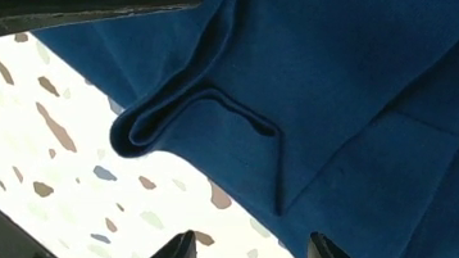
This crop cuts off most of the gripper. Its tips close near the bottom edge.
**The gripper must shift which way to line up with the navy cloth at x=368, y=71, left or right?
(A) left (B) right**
(B) right

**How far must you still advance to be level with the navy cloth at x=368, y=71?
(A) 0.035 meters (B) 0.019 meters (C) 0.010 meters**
(A) 0.035 meters

